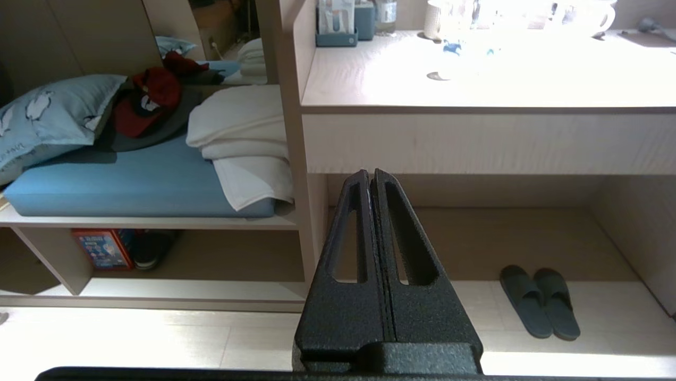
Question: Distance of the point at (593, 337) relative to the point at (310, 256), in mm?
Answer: 935 millimetres

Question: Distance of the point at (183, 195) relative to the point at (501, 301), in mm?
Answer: 1069 millimetres

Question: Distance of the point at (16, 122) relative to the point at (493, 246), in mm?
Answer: 1580 millimetres

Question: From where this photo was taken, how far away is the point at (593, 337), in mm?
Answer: 1077 millimetres

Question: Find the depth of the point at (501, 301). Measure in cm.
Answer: 117.9 centimetres

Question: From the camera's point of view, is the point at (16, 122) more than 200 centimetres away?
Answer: Nope

